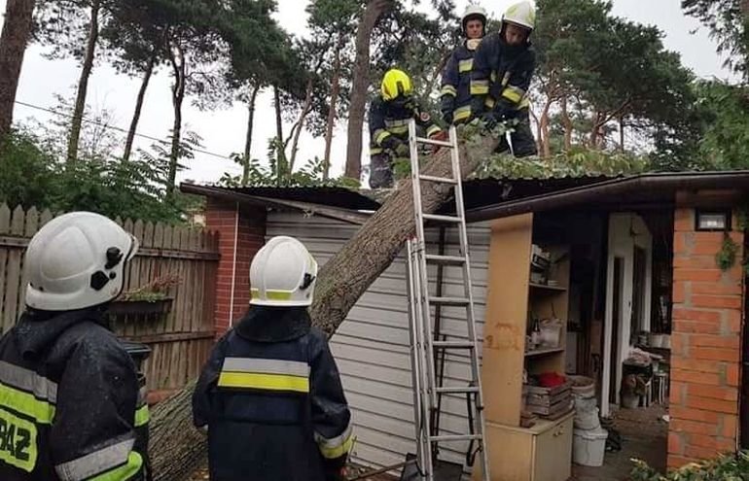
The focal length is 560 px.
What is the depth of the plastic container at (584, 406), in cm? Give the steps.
Endpoints: (573, 405), (597, 405)
Real size ≈ 21.3 cm
Size in pixels = 597 − 573 = 24 px
Depth = focal length × real size / size in pixels = 560 × 21.3 / 24 = 497.0 cm
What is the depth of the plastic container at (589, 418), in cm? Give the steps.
Endpoints: (574, 418), (599, 418)
Real size ≈ 22.2 cm
Size in pixels = 599 − 574 = 25 px
Depth = focal length × real size / size in pixels = 560 × 22.2 / 25 = 497.3 cm
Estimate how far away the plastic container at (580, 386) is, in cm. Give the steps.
Endpoints: (570, 386), (595, 386)
Real size ≈ 22.7 cm
Size in pixels = 595 − 570 = 25 px
Depth = focal length × real size / size in pixels = 560 × 22.7 / 25 = 508.5 cm
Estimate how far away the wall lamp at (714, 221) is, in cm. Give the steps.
Endpoints: (694, 219), (730, 219)
Real size ≈ 22.3 cm
Size in pixels = 730 − 694 = 36 px
Depth = focal length × real size / size in pixels = 560 × 22.3 / 36 = 346.9 cm
